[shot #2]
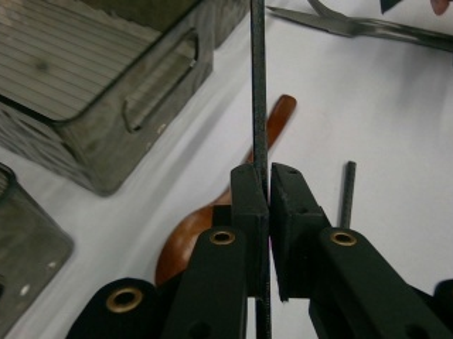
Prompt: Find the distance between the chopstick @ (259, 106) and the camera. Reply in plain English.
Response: I'd say 4.2 inches.

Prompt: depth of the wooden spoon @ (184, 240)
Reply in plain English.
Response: That's 7.0 inches.

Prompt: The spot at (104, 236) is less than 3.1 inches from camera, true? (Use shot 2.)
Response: nope

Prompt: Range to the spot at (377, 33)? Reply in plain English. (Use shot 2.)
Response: 12.5 inches from the camera.

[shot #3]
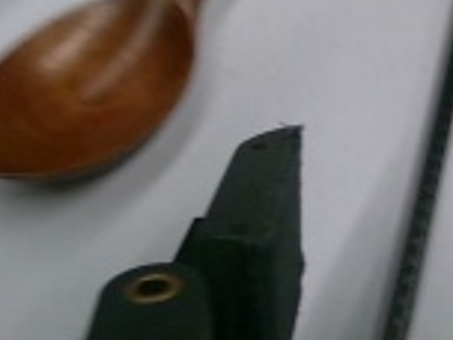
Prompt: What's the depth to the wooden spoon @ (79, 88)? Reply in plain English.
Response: The wooden spoon @ (79, 88) sits about 6.3 inches away.

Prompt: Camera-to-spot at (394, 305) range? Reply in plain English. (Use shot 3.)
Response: I'd estimate 5.6 inches.

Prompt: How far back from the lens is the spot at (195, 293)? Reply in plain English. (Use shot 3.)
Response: The depth is 2.7 inches.

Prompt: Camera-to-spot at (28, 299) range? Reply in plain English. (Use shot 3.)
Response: I'd say 5.8 inches.

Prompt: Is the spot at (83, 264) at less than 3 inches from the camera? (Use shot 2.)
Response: nope

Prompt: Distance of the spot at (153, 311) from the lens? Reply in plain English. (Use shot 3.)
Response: The depth is 2.7 inches.

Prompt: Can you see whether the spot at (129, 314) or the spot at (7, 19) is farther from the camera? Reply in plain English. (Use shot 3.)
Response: The spot at (7, 19) is deeper.

